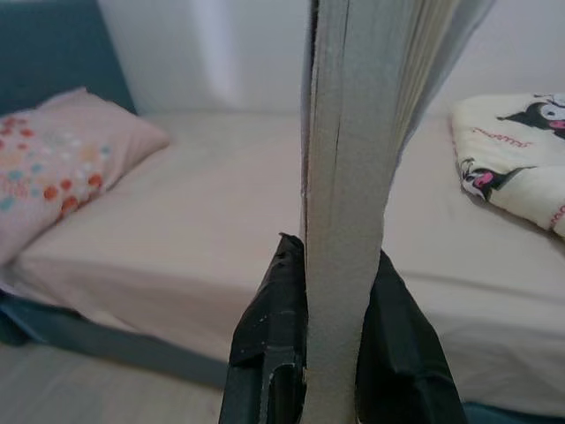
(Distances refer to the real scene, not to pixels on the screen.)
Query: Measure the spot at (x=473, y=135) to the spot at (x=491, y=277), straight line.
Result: 18.3 in.
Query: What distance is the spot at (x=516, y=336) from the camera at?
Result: 21.4 in.
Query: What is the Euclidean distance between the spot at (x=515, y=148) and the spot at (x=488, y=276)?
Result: 16.3 in.
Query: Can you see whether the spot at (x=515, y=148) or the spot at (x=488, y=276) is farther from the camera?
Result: The spot at (x=515, y=148).
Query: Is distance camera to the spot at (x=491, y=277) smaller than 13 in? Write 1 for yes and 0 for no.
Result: 0
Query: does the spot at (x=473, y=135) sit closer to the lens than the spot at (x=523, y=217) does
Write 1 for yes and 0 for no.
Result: 0
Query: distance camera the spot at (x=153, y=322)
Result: 31.9 in.
